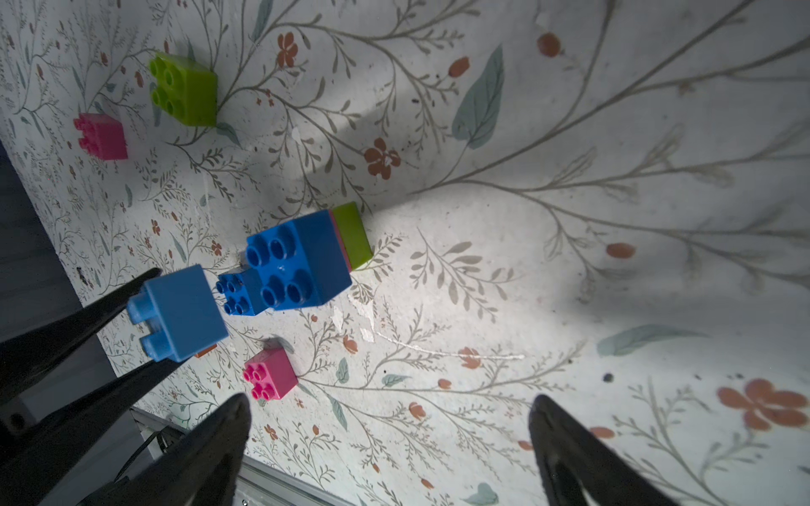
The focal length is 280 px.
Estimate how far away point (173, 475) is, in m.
0.064
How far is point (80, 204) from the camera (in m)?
0.383
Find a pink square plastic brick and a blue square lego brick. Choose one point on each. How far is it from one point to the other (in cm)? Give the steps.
Pink square plastic brick: at (102, 141), depth ≈ 25.4 cm
Blue square lego brick: at (175, 304), depth ≈ 11.1 cm
Offset across the image ≈ 20.8 cm
Depth offset = 25.4 - 11.1 = 14.3 cm
Straight-line distance = √(offset across the image² + depth offset²) = √(20.8² + 14.3²) = 25.2 cm
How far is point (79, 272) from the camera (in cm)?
48.7
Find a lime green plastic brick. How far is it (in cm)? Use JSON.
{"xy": [184, 93], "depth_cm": 17.2}
